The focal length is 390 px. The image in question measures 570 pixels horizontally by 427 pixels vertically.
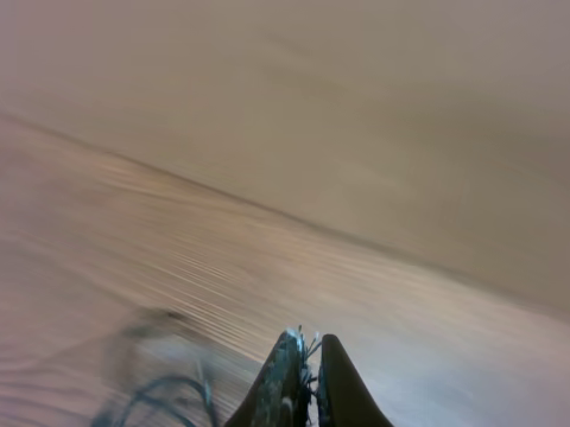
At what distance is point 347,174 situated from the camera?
0.36m

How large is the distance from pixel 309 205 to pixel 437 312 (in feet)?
0.57

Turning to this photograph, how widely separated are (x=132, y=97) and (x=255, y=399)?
1.422 feet

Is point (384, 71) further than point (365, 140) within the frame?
No

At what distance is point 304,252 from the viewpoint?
44.0 centimetres

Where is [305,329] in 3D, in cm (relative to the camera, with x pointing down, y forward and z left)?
(11.7, 38.9, -2.2)

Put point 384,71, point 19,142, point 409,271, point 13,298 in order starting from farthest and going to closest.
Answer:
point 19,142, point 13,298, point 409,271, point 384,71

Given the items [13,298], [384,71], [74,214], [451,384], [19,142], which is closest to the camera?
[384,71]

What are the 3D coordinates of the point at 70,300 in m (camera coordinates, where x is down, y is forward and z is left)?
(0.098, 0.454, 0.241)

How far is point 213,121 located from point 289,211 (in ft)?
0.46

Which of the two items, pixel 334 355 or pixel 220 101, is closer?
pixel 334 355

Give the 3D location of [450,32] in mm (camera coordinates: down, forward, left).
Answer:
(-102, 209, -94)

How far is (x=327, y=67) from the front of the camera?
0.27 metres

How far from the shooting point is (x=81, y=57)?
0.42m

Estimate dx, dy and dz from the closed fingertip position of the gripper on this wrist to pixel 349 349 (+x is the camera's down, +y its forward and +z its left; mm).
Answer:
(98, 275, -56)

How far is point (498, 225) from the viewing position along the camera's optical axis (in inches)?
12.12

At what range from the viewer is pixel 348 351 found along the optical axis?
0.37 meters

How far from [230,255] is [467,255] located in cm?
25.6

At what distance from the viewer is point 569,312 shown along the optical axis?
0.35 metres

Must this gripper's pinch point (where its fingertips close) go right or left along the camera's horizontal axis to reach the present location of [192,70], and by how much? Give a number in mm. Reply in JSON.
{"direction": "left", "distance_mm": 89}

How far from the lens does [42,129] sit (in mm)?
645

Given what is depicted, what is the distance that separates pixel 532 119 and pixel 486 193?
0.257 feet

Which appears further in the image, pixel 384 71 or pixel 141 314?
pixel 141 314

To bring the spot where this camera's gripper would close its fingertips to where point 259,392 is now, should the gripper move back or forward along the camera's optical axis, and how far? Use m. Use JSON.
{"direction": "back", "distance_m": 0.029}

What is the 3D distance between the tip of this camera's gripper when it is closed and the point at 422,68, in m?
0.20

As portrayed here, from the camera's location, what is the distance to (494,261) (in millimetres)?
346

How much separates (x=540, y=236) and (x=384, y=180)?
13.4 cm
